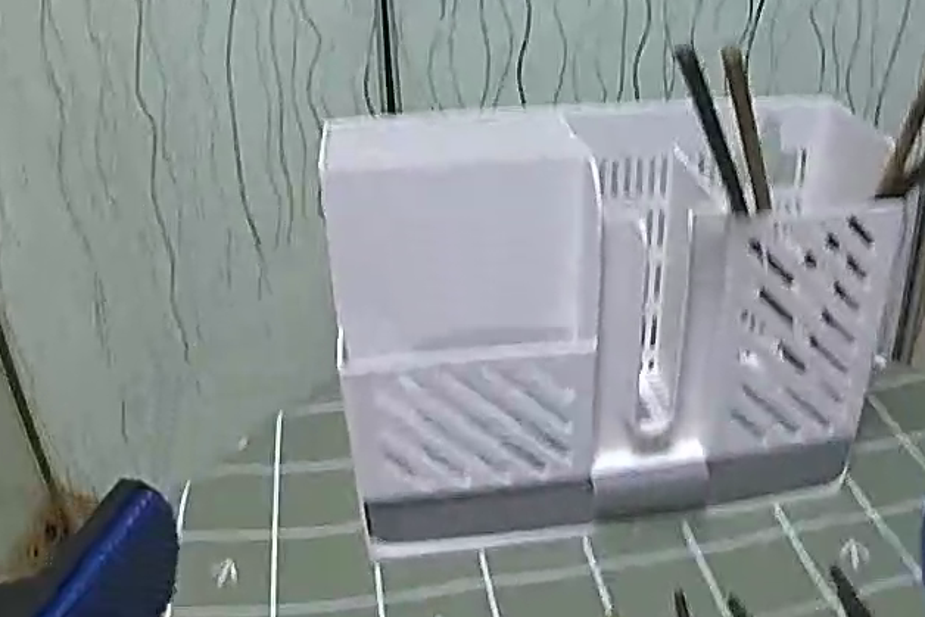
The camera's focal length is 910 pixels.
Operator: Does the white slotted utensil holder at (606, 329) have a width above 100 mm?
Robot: yes
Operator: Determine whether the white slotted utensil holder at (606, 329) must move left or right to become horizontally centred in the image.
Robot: left
